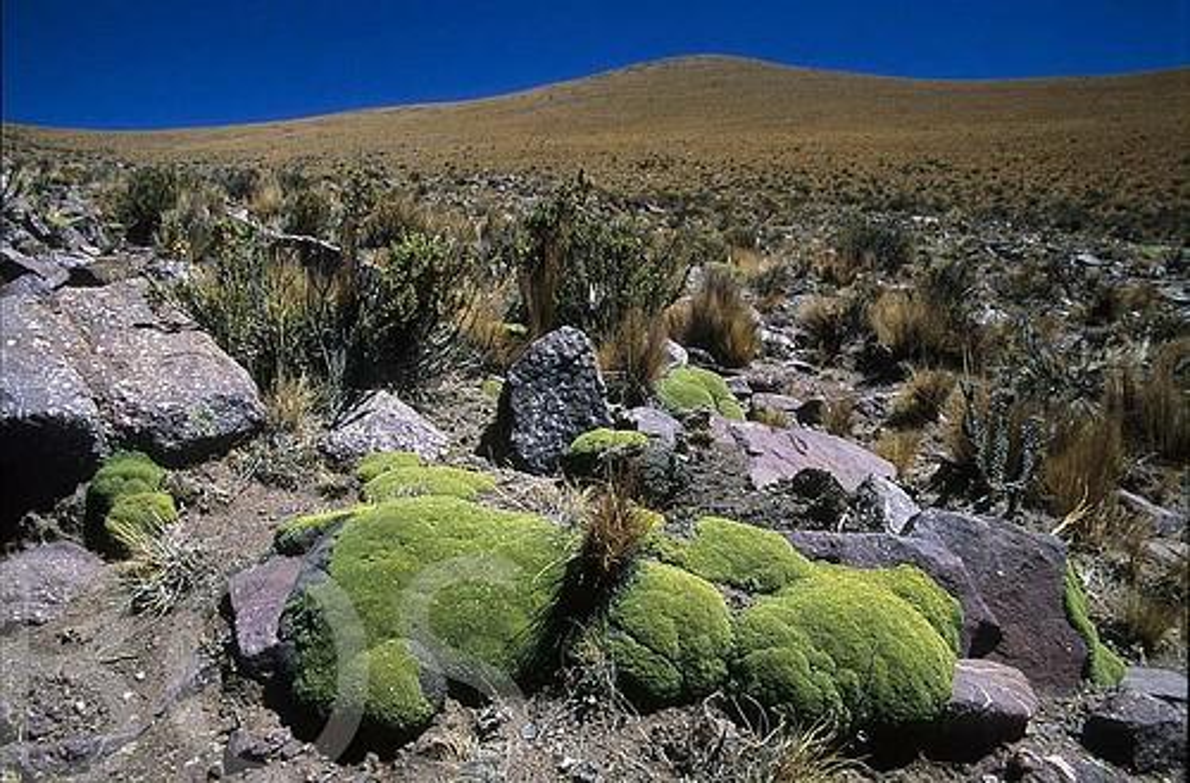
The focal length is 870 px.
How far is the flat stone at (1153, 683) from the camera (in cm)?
288.9
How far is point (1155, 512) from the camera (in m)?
4.19
